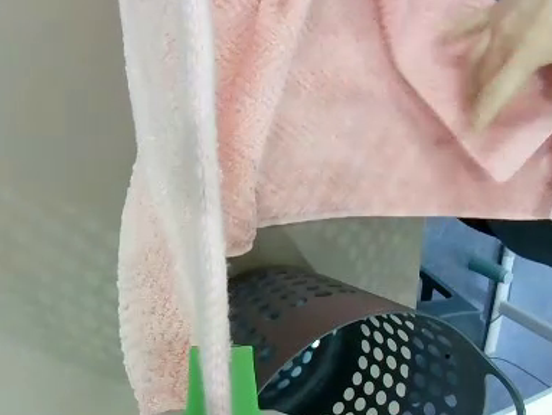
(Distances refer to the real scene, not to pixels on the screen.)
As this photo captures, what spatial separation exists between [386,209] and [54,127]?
0.333 m

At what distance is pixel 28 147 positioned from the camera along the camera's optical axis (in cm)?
40.8

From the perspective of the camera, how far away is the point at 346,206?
1.710 ft

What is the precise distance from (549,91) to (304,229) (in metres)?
0.284

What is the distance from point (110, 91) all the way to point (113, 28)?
0.056m

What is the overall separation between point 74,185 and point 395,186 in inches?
12.31

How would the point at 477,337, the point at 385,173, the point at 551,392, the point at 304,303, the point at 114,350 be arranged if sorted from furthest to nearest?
the point at 477,337 > the point at 551,392 > the point at 385,173 > the point at 114,350 > the point at 304,303

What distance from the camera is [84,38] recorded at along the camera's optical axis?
40.9 cm

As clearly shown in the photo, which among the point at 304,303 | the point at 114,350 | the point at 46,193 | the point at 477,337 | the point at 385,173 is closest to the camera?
the point at 304,303

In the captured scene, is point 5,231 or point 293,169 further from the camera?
point 293,169

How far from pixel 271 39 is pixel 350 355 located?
1.128 ft

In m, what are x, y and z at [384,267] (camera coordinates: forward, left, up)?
(0.582, -0.124, -0.067)

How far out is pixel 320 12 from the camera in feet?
1.505

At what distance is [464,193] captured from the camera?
0.525 m

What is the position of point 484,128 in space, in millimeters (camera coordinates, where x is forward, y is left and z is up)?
(465, -199, 75)

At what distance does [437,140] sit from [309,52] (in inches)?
6.23

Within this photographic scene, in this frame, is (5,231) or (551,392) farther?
(551,392)

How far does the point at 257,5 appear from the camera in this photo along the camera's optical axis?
16.79 inches

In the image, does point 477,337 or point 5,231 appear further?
point 477,337

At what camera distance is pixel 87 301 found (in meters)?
0.457

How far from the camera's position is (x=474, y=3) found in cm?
46.8

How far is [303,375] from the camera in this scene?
57.0 centimetres

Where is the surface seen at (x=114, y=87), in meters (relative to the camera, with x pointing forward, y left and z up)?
(0.428, 0.137, 0.106)
